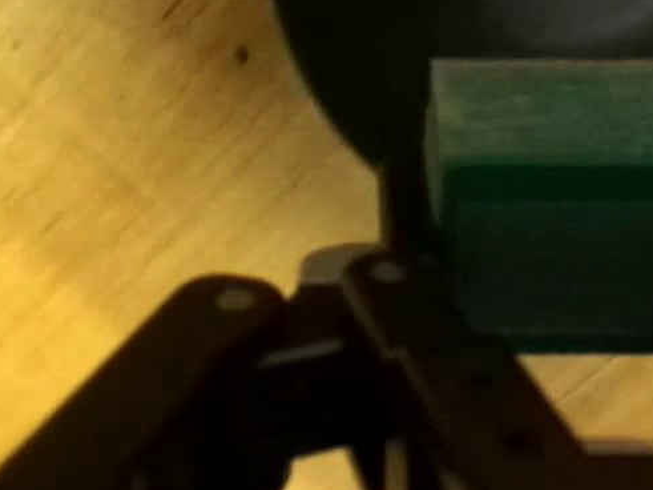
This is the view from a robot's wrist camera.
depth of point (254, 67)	0.313 metres.
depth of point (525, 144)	0.134 metres.
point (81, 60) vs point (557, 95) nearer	Point (557, 95).
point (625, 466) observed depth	0.093 metres.
